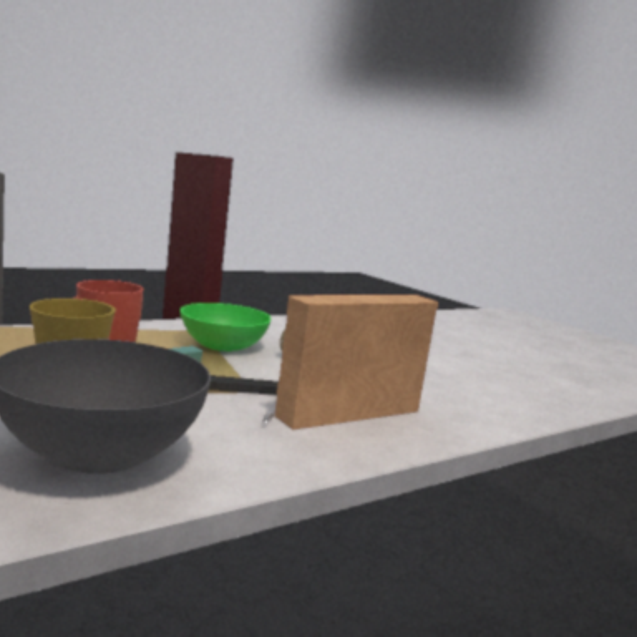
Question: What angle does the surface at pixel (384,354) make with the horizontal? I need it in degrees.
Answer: 90

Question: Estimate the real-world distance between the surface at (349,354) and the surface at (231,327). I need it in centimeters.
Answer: 23.7

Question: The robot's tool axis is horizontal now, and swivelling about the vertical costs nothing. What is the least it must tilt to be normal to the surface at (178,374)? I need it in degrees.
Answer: 15

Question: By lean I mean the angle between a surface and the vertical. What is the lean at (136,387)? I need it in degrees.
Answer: 34

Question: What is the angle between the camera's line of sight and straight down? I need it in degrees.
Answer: 77

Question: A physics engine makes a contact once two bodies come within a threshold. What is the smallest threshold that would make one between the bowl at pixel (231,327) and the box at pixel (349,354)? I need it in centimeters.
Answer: 19.2

